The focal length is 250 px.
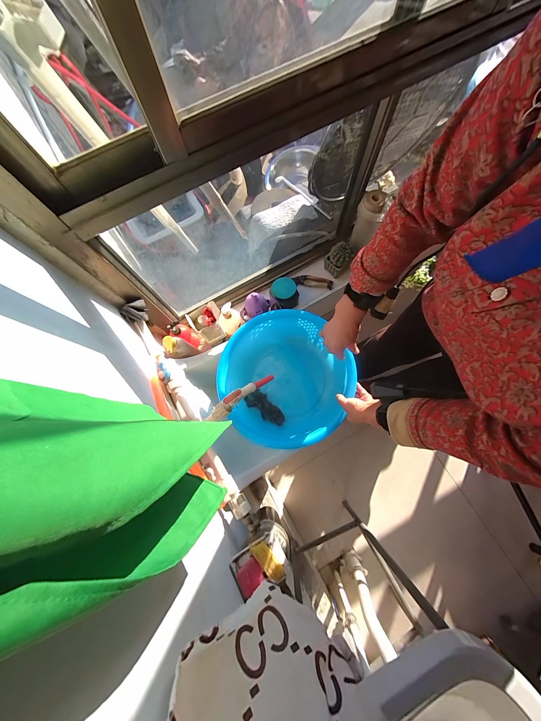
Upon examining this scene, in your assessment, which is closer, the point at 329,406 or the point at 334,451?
the point at 329,406

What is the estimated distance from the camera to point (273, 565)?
54.0 centimetres

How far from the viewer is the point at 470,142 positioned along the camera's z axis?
0.761 feet

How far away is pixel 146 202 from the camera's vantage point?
0.481 meters

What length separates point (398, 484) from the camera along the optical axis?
3.821 feet

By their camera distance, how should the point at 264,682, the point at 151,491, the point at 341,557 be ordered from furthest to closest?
1. the point at 341,557
2. the point at 264,682
3. the point at 151,491

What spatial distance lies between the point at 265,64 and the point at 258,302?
1099 millimetres

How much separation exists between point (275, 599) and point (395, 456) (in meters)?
1.087

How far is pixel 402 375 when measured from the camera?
2.560ft

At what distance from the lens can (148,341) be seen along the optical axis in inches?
33.90

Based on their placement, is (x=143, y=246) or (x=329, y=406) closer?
(x=143, y=246)

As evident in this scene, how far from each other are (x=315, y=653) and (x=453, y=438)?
1.003 feet

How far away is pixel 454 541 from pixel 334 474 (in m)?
0.727

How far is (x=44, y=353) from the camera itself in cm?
41.4

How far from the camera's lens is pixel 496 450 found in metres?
0.289

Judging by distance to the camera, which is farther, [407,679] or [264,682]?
[407,679]

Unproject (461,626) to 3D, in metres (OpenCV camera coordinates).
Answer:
(0.799, 1.113, 1.032)

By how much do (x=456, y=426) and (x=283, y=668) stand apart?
0.346 metres

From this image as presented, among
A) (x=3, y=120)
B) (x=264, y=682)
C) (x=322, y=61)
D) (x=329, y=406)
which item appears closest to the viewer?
(x=264, y=682)

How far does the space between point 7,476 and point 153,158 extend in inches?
23.06

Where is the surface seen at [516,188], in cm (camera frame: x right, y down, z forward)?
(19.4, -13.5, 19.4)

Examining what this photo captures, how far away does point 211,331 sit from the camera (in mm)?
775

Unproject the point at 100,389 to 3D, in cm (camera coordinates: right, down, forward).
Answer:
(-34.7, 5.9, 50.4)
